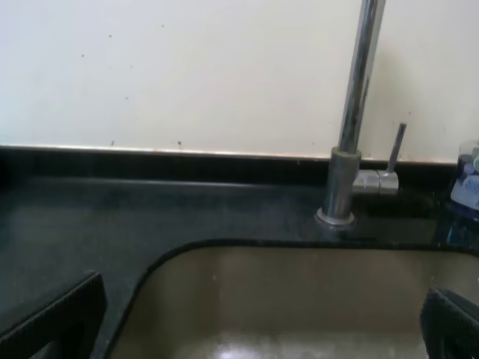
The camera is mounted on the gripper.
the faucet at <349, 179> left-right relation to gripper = right
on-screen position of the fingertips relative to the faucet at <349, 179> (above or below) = below
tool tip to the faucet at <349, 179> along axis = 216 mm
